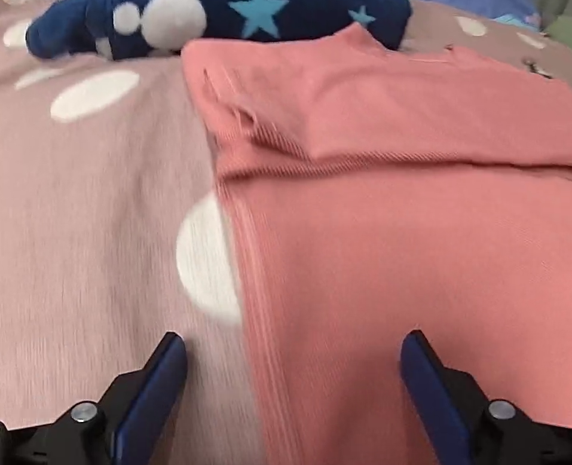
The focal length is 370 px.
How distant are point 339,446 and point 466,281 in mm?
90

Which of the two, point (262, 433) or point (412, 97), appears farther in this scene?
point (412, 97)

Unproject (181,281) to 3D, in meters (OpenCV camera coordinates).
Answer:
(-0.040, 0.018, 0.135)

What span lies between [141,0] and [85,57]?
0.09m

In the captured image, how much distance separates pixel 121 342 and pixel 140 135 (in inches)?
4.84

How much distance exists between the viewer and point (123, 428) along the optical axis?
0.07m

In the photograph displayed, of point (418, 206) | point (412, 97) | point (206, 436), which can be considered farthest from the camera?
point (412, 97)

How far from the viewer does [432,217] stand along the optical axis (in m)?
0.17

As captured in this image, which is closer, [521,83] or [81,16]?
[81,16]

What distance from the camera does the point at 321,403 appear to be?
0.11 metres

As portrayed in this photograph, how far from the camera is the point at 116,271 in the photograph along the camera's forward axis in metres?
0.13

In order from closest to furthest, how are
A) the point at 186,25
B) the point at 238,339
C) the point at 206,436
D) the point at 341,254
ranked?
the point at 206,436, the point at 238,339, the point at 341,254, the point at 186,25

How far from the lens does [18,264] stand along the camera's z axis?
131mm

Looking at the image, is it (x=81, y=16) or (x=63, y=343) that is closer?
(x=63, y=343)

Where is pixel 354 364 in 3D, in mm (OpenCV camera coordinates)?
(23, 45, 118)

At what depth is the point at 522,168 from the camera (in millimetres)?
210

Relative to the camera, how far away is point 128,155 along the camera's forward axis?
0.592 feet

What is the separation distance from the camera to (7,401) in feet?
0.31

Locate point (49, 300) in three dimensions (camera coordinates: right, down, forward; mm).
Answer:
(-93, 26, 122)

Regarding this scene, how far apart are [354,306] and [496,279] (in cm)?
7.2

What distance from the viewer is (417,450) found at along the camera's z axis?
0.323 feet

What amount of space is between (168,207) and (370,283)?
0.09 metres

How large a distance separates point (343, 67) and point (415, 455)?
24.9 cm
